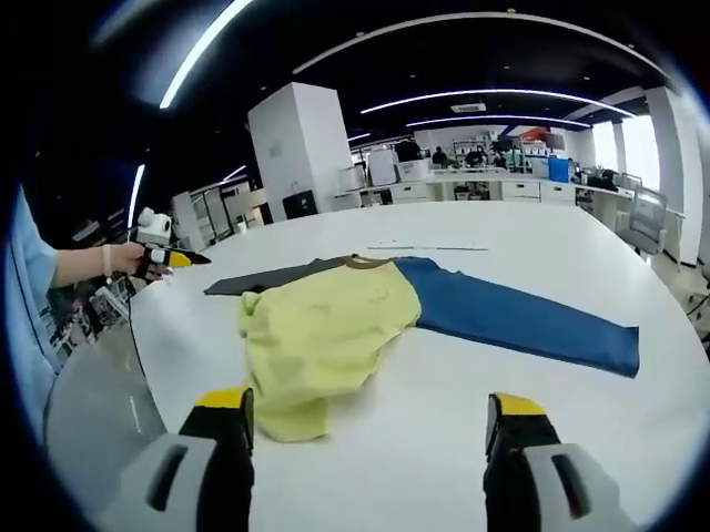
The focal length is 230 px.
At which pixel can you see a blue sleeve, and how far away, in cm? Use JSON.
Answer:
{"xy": [523, 315], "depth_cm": 24.8}

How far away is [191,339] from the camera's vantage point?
362 millimetres

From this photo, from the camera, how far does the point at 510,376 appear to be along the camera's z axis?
0.180m

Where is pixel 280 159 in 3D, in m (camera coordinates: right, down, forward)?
(-1.164, -1.698, 2.667)

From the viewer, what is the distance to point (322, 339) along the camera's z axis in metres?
0.281

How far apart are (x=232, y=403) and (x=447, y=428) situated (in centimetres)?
16.0

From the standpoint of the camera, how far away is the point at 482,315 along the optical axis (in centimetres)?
27.0

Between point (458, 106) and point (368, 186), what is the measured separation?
3.905 m

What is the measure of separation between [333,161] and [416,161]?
125.4 cm

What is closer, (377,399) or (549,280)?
(377,399)

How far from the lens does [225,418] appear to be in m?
0.069

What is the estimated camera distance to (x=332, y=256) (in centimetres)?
58.5

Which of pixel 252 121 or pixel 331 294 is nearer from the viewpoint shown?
pixel 331 294

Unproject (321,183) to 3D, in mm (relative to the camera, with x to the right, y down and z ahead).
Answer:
(-570, -1275, 2699)

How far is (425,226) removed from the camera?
66.5 cm

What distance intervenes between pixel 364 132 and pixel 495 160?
324.2 cm

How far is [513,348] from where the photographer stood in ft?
0.691

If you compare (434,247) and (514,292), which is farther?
(434,247)
